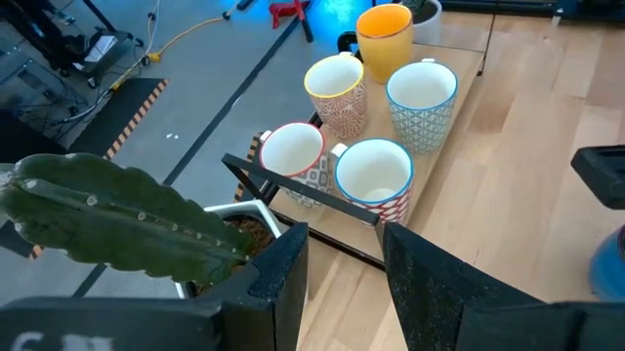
Q: Which way would a fan aimed from the grey-patterned mug at pixel (422, 87) at the cactus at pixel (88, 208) push the air, right or left as seen by the camera?
A: Left
Q: Rotating the picture 90 degrees counterclockwise, which would sit farther left, the orange mug at pixel (385, 22) or the red-patterned mug at pixel (374, 171)?
A: The orange mug
Q: Would a gripper starting at the left edge of the image have more or less risk of hitting the grey-patterned mug at pixel (422, 87) than one at the right edge?
A: Less
Q: After rotating the image 180 degrees, does the red-patterned mug at pixel (374, 171) appear to the left of the cactus?
A: Yes
Q: In standard image coordinates, where y grows downward, which of the red-patterned mug at pixel (374, 171) or the grey-patterned mug at pixel (422, 87) has the smaller y value?
A: The grey-patterned mug
Q: If the photo were read like a map with north at the top, which of the orange mug at pixel (385, 22) or the cactus would be further south?
A: The cactus
